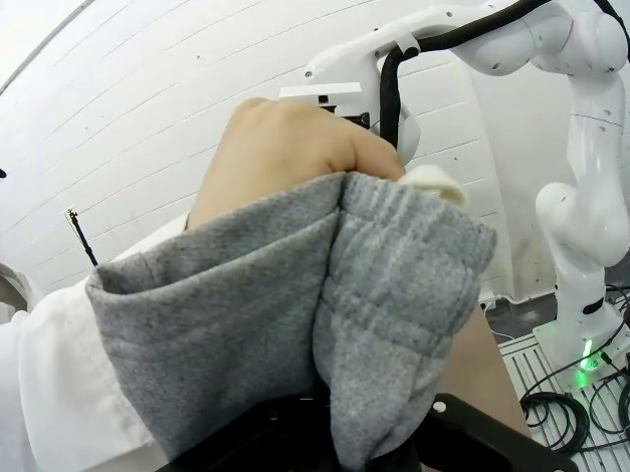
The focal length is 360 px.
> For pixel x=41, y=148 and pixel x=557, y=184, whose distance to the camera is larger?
Depth comparison of pixel x=41, y=148 and pixel x=557, y=184: the farther is pixel x=41, y=148.
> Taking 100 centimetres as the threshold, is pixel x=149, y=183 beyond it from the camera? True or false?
true
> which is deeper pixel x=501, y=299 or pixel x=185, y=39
In terms of distance to the camera, between pixel x=501, y=299 and pixel x=185, y=39 the larger belongs to pixel x=501, y=299.
